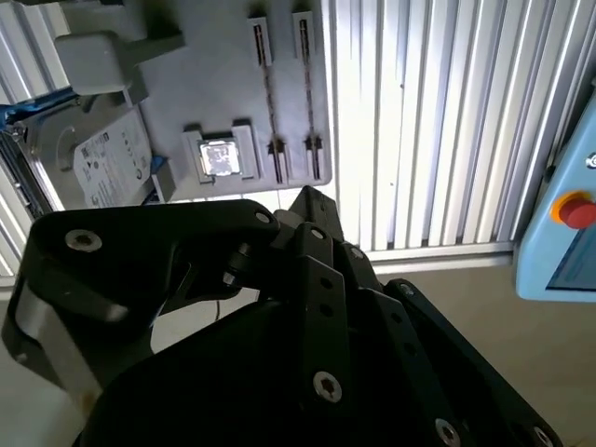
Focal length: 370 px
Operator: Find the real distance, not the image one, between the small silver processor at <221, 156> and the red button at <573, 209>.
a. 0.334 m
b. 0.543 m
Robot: a. 0.334 m
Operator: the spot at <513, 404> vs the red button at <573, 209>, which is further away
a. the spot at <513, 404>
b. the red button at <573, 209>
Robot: b. the red button at <573, 209>
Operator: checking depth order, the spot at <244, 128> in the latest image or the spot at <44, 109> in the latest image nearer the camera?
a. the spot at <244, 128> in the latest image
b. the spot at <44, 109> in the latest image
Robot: b. the spot at <44, 109> in the latest image
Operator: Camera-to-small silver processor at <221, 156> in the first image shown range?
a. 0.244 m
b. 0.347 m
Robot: b. 0.347 m
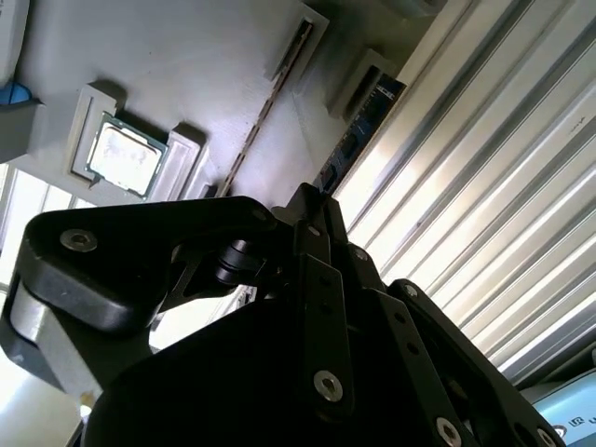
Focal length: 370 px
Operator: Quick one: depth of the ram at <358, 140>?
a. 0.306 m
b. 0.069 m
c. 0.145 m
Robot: c. 0.145 m
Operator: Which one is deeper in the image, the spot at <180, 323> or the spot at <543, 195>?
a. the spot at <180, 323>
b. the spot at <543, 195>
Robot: a. the spot at <180, 323>
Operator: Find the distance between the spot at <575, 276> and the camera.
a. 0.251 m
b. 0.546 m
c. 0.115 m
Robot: a. 0.251 m
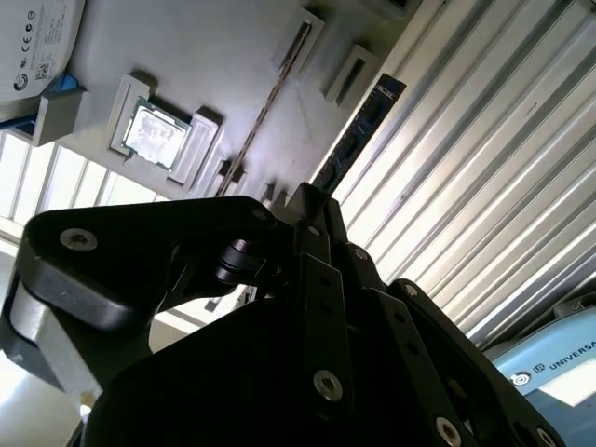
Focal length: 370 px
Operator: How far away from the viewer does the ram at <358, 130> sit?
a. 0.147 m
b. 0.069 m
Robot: a. 0.147 m
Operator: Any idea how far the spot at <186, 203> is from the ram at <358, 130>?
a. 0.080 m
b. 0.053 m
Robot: a. 0.080 m
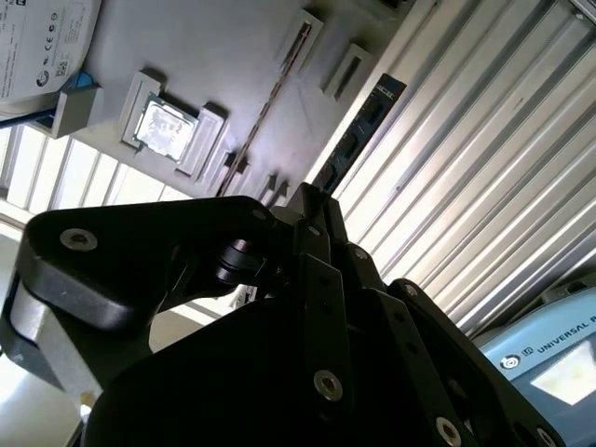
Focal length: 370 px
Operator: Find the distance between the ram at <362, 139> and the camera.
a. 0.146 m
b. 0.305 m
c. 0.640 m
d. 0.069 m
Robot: a. 0.146 m
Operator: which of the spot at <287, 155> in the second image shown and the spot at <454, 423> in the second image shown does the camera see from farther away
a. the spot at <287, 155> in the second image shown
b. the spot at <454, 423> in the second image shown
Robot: a. the spot at <287, 155> in the second image shown
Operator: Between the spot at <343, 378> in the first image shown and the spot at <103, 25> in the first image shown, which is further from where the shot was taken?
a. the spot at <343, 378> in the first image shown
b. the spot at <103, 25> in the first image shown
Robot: b. the spot at <103, 25> in the first image shown
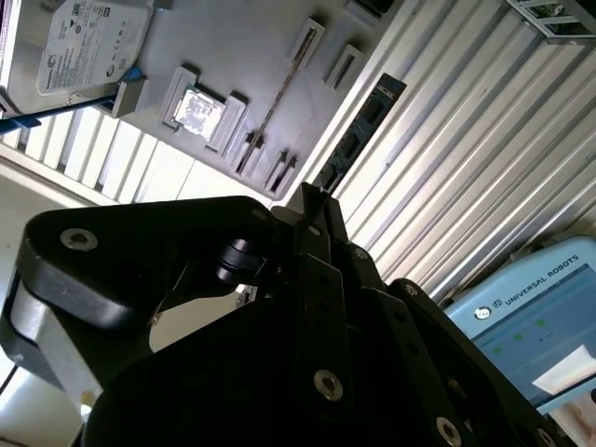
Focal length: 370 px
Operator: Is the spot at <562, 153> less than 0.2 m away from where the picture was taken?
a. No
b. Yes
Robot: a. No
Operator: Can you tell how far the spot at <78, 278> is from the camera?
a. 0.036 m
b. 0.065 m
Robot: b. 0.065 m
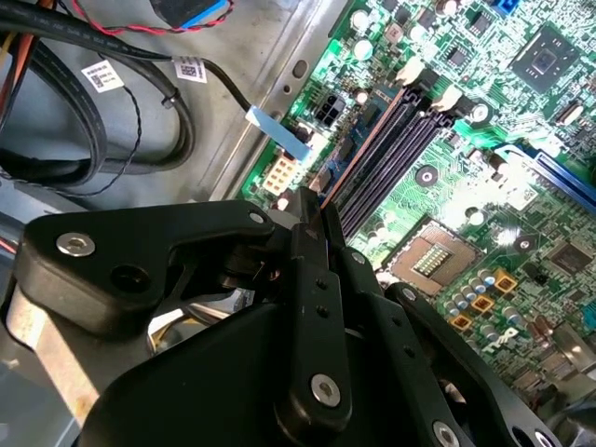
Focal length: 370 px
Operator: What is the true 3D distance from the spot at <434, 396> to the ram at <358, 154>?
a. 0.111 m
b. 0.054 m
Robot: a. 0.111 m
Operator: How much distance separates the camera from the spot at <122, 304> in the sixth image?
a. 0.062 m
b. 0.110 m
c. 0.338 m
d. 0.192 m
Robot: a. 0.062 m
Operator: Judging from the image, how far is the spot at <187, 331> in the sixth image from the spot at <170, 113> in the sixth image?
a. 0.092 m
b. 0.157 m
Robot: b. 0.157 m
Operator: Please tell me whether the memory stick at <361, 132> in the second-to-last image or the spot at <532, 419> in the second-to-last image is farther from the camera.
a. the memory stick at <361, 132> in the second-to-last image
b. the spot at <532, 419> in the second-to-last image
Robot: a. the memory stick at <361, 132> in the second-to-last image
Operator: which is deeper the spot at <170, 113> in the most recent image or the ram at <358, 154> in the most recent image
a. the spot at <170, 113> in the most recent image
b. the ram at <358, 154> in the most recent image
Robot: a. the spot at <170, 113> in the most recent image
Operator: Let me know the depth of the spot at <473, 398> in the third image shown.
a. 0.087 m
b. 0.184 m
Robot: a. 0.087 m
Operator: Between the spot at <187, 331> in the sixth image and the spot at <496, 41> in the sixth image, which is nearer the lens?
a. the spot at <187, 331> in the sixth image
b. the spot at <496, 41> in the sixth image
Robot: b. the spot at <496, 41> in the sixth image
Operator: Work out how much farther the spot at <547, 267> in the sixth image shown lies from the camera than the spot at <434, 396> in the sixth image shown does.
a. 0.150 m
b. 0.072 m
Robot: a. 0.150 m
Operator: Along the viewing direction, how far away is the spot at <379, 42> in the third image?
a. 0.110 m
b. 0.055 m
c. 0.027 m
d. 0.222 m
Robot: d. 0.222 m
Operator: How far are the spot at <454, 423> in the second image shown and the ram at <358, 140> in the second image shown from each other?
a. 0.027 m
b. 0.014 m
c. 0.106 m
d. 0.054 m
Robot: c. 0.106 m
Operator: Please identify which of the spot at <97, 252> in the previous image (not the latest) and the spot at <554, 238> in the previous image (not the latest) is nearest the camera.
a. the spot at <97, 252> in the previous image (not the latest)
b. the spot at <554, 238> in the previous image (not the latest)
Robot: a. the spot at <97, 252> in the previous image (not the latest)
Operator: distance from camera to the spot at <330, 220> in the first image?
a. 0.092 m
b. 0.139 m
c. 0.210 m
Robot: b. 0.139 m
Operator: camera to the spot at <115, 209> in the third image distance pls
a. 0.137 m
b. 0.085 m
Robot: b. 0.085 m
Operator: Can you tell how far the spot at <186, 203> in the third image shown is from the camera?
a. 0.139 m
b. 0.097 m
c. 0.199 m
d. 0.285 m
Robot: b. 0.097 m
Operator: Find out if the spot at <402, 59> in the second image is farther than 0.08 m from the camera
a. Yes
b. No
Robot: a. Yes
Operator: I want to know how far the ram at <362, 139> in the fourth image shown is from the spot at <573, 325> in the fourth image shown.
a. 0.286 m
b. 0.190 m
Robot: a. 0.286 m
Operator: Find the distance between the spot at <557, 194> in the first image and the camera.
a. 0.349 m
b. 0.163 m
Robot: a. 0.349 m
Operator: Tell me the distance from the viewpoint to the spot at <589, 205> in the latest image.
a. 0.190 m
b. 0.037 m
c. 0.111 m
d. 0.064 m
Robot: a. 0.190 m
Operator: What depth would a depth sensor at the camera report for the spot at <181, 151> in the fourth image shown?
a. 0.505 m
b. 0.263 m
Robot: b. 0.263 m
